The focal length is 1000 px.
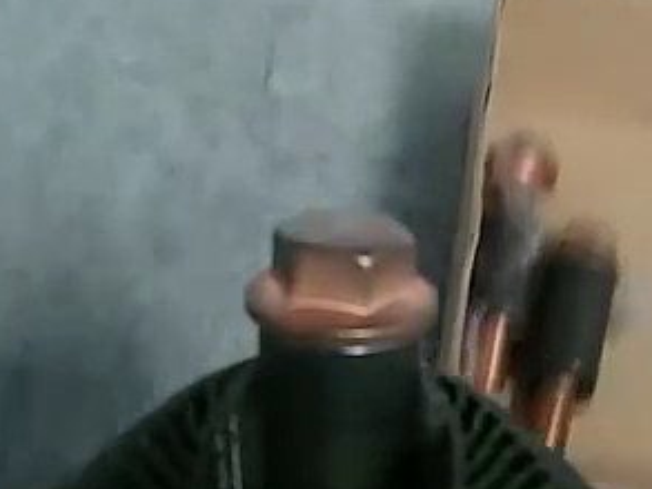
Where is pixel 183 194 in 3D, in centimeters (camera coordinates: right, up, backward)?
(-4.0, 1.4, -28.7)

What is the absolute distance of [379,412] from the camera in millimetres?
116

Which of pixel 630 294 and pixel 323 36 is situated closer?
pixel 630 294

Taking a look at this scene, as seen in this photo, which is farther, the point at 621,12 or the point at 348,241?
the point at 621,12

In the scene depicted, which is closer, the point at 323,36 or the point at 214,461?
the point at 214,461

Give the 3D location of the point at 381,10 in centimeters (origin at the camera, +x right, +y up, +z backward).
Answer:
(1.9, 8.0, -33.8)

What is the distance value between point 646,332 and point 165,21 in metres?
0.180

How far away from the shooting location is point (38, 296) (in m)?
0.266

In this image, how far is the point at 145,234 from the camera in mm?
279

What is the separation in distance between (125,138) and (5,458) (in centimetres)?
10.0

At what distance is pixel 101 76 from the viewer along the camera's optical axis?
0.313 m

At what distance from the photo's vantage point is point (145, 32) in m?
0.326

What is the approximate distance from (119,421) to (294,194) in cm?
8.1

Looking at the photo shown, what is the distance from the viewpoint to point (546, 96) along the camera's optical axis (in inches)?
12.03

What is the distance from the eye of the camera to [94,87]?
31.0cm

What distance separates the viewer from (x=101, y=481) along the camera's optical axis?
103 millimetres

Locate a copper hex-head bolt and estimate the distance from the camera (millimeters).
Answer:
(341, 285), 113 millimeters
